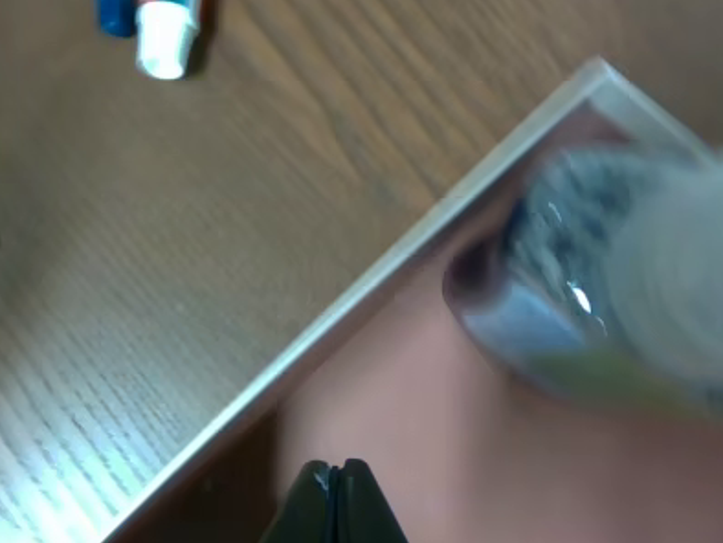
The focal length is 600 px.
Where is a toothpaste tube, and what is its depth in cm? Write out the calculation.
Pixel: (178, 2)
Edge pixels: (136, 15), (196, 22)
Apparent span = √((196 − 136)² + (22 − 15)²) = 60 px
Actual span ≈ 2.5 cm
Depth = focal length × actual span ÷ apparent span = 600 × 2.5 ÷ 60 = 25.0 cm
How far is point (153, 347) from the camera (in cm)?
23.1
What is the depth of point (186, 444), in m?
0.23
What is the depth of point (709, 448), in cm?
22.2
